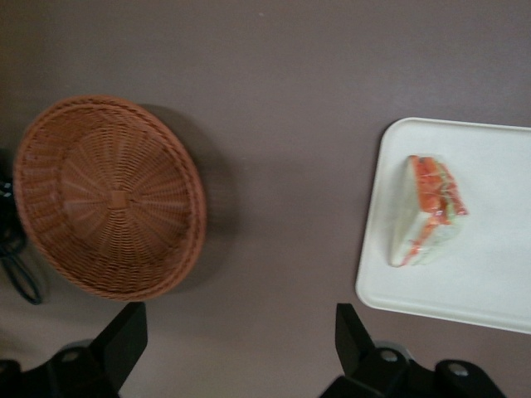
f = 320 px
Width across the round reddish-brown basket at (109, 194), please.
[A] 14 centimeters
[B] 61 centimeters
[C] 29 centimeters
C
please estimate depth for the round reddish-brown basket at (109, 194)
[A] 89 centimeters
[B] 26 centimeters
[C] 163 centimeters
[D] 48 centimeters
D
